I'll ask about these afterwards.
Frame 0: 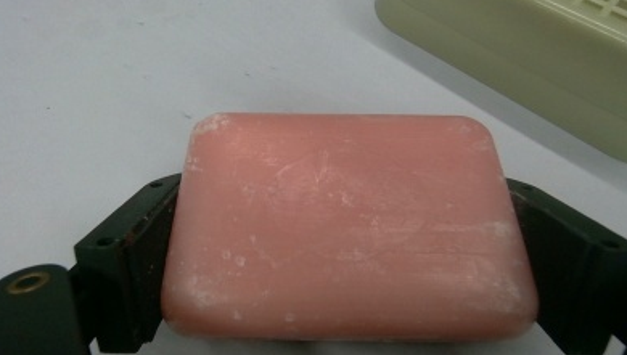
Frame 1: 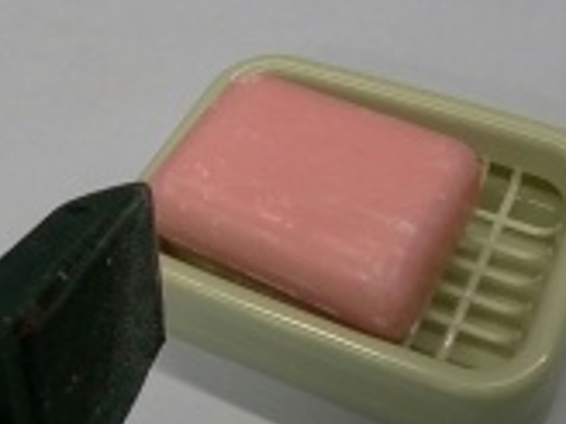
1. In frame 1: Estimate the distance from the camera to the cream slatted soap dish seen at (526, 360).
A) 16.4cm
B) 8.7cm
A)
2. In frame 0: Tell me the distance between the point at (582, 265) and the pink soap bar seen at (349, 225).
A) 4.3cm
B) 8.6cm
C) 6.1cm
A)
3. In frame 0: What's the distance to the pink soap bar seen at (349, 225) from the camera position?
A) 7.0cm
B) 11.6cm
A)
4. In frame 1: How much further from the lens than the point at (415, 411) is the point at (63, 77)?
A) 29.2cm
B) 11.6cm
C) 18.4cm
B)
